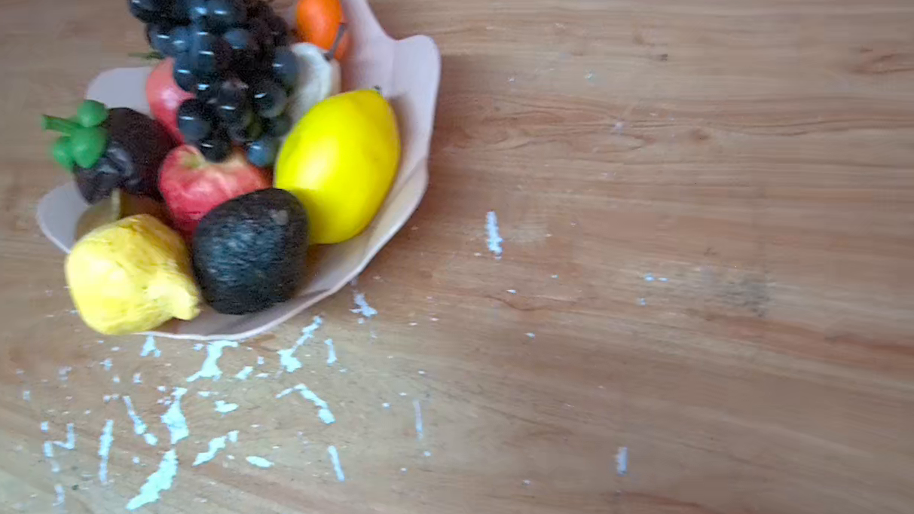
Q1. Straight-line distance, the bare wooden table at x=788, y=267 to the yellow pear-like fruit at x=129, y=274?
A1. approximately 333 millimeters

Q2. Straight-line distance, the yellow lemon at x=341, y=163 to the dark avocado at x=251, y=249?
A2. approximately 68 millimeters

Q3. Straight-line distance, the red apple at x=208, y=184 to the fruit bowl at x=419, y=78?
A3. approximately 133 millimeters

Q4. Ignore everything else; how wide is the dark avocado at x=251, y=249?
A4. approximately 58 millimeters

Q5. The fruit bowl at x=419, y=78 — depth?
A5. approximately 295 millimeters

